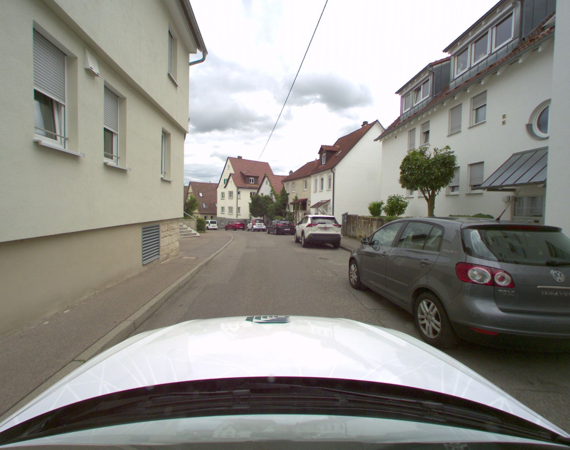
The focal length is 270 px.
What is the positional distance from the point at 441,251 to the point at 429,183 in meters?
8.38

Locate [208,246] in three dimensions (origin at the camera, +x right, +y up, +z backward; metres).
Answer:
(-3.67, -1.01, -12.42)

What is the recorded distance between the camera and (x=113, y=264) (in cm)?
502

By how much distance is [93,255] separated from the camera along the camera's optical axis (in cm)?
439

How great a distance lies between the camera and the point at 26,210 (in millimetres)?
2944

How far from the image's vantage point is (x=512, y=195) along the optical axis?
990cm

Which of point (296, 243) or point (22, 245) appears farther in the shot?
point (296, 243)

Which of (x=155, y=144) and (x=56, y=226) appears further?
(x=155, y=144)

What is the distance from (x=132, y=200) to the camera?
568 cm

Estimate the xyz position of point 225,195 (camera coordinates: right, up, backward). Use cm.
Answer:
(-1193, 583, -5141)

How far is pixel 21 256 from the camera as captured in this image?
117 inches

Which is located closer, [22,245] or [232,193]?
[22,245]

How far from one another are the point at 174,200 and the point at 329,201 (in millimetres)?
17947

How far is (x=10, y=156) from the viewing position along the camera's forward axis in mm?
2725

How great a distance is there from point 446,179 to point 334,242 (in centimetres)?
513

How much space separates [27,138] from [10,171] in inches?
18.5

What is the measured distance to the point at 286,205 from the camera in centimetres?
3534

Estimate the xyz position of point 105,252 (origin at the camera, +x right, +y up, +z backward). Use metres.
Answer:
(-3.34, -0.50, -4.71)

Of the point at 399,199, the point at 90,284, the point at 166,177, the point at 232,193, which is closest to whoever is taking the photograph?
the point at 90,284

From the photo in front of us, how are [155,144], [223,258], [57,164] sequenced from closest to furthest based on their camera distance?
[57,164] → [155,144] → [223,258]

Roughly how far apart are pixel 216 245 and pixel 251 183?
1489 inches

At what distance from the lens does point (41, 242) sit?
3.26 m

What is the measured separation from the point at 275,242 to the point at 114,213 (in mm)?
11165
